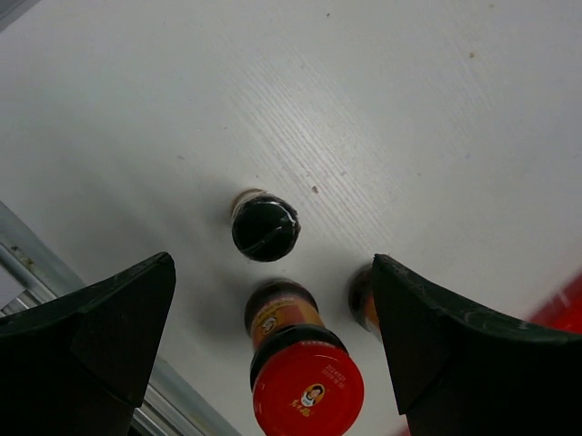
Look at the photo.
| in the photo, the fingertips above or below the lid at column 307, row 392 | above |
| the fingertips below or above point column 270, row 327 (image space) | above |
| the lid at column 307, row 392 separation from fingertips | 0.10 metres |
